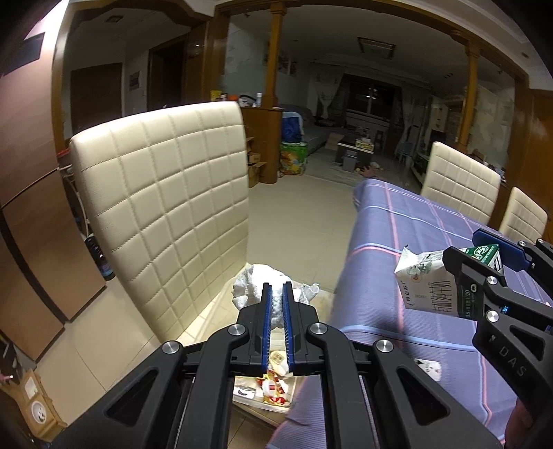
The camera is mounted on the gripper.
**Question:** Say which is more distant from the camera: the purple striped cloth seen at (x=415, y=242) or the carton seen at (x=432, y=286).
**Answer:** Looks like the purple striped cloth.

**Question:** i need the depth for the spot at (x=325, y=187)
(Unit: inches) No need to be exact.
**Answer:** About 99 in.

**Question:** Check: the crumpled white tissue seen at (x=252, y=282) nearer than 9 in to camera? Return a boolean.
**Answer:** true

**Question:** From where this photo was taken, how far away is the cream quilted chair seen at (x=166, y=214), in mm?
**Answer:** That's 351 mm.

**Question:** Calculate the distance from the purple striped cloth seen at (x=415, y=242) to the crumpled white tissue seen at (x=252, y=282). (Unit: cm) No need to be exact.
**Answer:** Estimated: 37 cm.

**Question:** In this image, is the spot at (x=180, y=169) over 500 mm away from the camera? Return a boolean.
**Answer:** false

